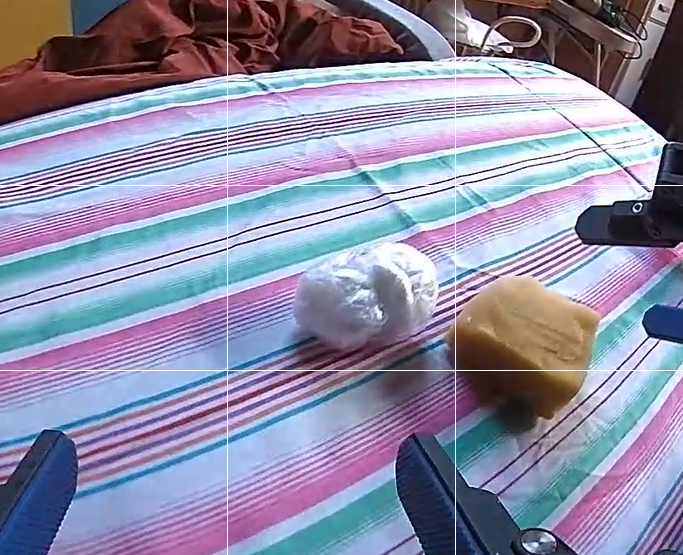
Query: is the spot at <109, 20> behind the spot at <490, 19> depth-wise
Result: No
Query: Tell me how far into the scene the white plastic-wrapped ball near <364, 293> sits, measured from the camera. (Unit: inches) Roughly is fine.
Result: Around 9 inches.
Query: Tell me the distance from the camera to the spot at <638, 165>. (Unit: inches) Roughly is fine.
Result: Its depth is about 20 inches.
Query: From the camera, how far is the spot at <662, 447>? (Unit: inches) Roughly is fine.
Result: 10 inches.
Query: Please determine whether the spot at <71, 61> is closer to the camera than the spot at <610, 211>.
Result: No
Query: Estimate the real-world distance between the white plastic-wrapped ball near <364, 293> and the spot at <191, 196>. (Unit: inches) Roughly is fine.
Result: Roughly 5 inches.
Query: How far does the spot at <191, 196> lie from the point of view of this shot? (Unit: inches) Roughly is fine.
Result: Approximately 11 inches.
